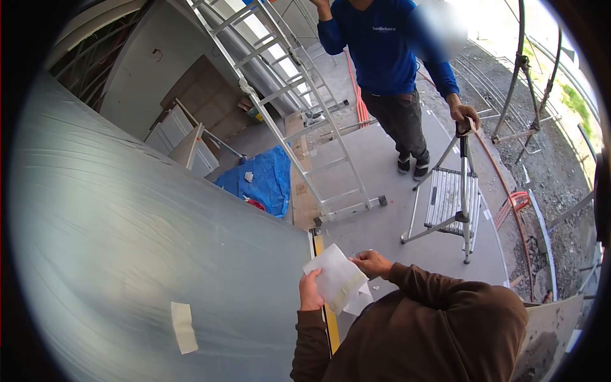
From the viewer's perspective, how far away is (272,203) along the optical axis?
76.35 inches

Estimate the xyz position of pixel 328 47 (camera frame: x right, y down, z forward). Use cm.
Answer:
(7.8, -66.4, 68.1)

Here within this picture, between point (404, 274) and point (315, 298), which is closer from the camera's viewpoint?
point (404, 274)

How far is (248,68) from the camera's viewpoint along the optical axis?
1.716 meters

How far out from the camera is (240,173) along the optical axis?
2393 mm

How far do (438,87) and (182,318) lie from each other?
115.5 cm

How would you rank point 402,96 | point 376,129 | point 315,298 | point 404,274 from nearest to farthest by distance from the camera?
point 404,274
point 315,298
point 402,96
point 376,129

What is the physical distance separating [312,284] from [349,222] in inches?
42.74

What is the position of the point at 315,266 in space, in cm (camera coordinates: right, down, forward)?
(1.1, 20.4, 55.4)

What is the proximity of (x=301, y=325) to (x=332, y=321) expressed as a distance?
1.072 metres

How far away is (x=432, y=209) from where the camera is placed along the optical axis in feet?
2.770

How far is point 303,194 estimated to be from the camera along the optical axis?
5.945 ft

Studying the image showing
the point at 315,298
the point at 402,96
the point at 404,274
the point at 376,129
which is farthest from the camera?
the point at 376,129

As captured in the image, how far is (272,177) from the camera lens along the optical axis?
211.1cm

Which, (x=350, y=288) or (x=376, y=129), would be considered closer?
(x=350, y=288)

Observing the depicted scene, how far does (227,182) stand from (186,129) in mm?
1039

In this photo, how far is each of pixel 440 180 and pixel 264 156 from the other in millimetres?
2006

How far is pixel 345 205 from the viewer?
4.980 feet

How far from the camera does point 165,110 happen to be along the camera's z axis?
2.388 meters

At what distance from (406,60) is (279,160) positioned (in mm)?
1759

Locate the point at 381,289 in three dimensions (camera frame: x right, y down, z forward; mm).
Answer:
(500, 659, 1213)

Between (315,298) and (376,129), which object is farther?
(376,129)

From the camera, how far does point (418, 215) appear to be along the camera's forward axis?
1173 millimetres
